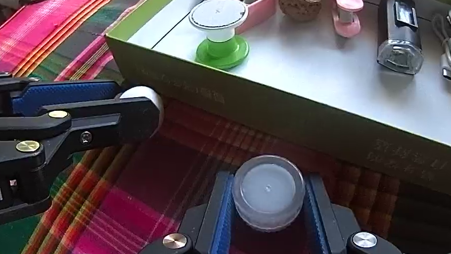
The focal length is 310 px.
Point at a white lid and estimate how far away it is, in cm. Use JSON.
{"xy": [268, 187], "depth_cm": 11.1}
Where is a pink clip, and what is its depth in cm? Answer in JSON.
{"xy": [347, 0], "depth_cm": 18.9}
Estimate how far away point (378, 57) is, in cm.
17.6
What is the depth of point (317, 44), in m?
0.199
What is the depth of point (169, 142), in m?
0.156
